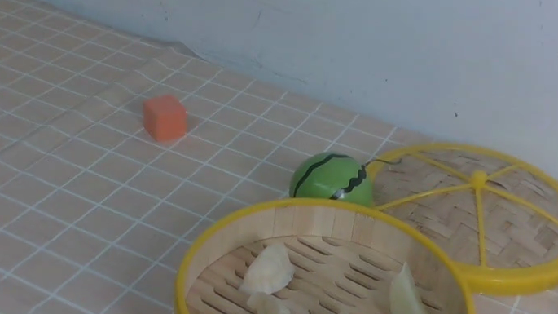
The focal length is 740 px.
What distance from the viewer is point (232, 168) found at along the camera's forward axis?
784mm

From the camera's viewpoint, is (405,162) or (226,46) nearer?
(405,162)

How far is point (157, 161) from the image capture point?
78.8cm

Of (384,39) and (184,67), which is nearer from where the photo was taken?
(384,39)

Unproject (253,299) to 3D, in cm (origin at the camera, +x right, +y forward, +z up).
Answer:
(-2.0, 57.1, -11.2)

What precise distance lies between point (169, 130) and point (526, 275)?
0.401 m

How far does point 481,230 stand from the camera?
0.676 metres

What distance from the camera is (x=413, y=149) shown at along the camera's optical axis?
0.797m

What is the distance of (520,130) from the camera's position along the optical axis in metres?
0.806

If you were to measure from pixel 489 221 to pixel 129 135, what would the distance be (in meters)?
0.396

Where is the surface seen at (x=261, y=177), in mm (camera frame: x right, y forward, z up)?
(-19, 773, -21)

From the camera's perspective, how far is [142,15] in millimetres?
1022

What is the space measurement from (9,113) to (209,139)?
23.8 centimetres

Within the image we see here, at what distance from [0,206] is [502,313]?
47.3 centimetres

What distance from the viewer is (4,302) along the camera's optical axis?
0.600 meters

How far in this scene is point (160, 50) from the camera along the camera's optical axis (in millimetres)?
1009

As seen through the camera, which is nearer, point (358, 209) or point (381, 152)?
point (358, 209)

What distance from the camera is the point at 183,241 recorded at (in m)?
0.680

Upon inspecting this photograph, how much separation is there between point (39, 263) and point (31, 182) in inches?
5.10

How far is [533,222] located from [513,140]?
5.75 inches

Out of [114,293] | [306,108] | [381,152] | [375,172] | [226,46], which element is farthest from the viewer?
[226,46]

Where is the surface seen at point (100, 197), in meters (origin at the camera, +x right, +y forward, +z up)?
(-0.178, 0.729, -0.040)

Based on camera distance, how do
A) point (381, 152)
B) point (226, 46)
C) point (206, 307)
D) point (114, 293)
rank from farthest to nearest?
point (226, 46) → point (381, 152) → point (114, 293) → point (206, 307)
